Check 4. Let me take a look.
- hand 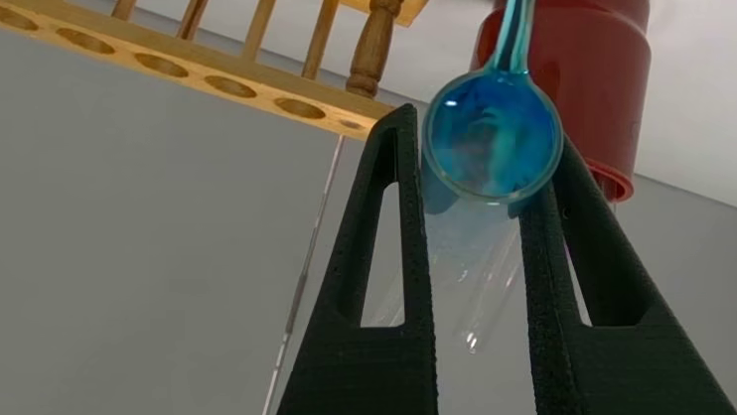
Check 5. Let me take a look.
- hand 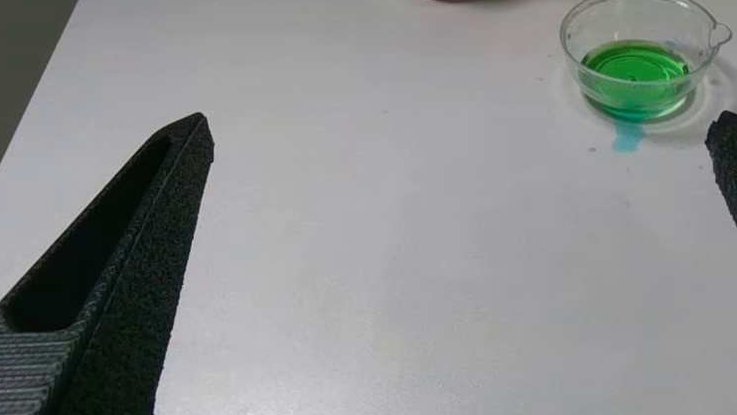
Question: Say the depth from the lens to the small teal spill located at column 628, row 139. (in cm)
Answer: 35.1

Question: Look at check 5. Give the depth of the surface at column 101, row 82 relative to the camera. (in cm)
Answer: 48.4

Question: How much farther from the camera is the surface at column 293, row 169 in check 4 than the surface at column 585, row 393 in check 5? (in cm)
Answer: 20.0

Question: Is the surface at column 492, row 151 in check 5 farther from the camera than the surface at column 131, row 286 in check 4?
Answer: no

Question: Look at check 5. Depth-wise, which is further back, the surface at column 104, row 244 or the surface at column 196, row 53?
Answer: surface at column 196, row 53

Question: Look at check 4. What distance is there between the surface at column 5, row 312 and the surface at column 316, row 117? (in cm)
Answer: 27.7

